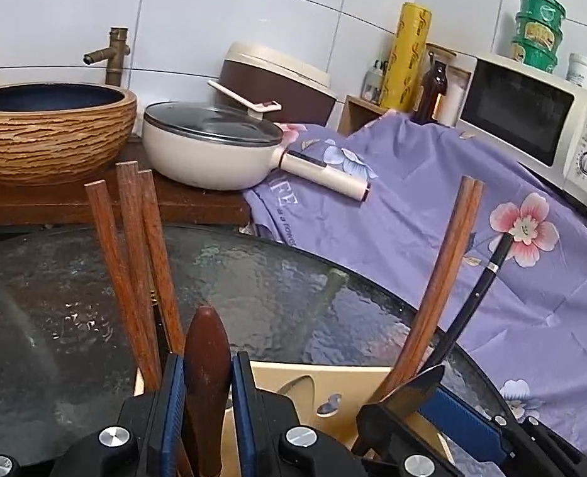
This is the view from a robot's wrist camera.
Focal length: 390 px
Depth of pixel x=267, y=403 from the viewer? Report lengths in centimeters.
9.2 cm
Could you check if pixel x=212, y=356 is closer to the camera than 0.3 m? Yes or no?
Yes
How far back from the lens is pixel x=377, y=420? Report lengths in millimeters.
138 mm
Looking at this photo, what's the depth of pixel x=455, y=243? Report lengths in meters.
0.192 m
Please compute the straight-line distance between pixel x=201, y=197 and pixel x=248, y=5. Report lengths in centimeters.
63.4 cm
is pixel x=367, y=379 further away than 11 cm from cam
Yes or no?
Yes
